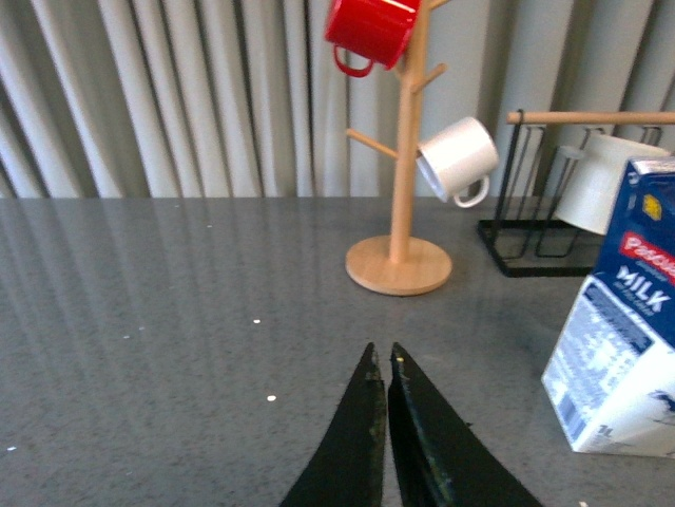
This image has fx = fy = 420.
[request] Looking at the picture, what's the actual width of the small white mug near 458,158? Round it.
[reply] about 0.08 m
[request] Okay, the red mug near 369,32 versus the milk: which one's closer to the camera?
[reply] the milk
